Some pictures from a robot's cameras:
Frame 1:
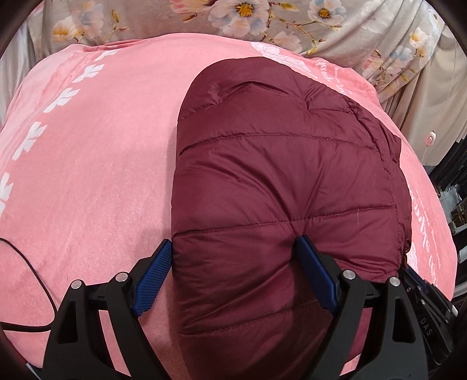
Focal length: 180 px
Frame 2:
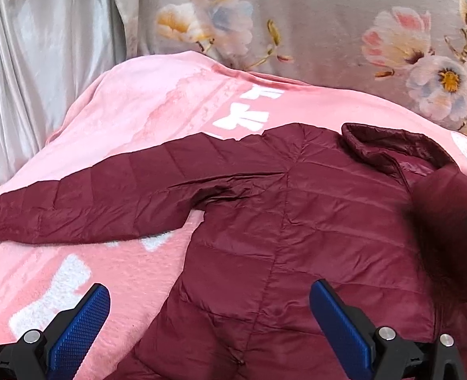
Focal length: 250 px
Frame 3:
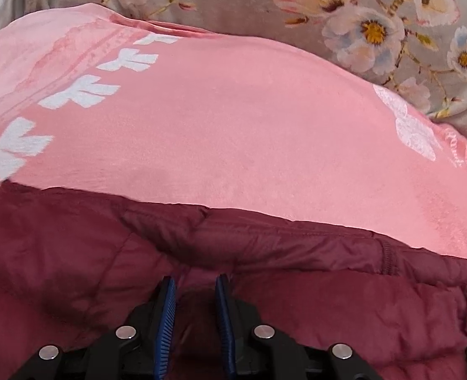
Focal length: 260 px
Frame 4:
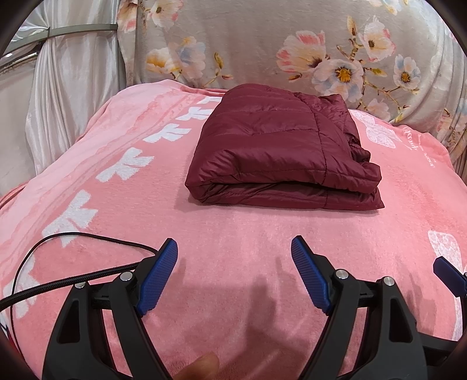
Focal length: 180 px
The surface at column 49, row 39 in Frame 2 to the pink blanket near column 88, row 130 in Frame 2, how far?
26.9 centimeters
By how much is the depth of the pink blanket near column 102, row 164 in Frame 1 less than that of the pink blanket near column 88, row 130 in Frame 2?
27.4 centimeters
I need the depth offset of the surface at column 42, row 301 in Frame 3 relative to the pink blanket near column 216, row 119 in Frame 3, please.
-21.5 centimeters
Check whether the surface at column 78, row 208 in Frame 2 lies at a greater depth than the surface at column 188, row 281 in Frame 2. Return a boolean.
True
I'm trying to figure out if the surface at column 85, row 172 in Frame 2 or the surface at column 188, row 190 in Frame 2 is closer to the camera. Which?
The surface at column 188, row 190 in Frame 2
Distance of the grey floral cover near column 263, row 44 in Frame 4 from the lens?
46.6 centimeters
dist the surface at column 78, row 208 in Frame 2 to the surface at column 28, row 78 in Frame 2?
38.5 centimeters
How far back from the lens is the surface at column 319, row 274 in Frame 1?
7.4 centimeters
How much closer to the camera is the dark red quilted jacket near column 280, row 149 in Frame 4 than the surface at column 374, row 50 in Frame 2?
27.7 centimeters
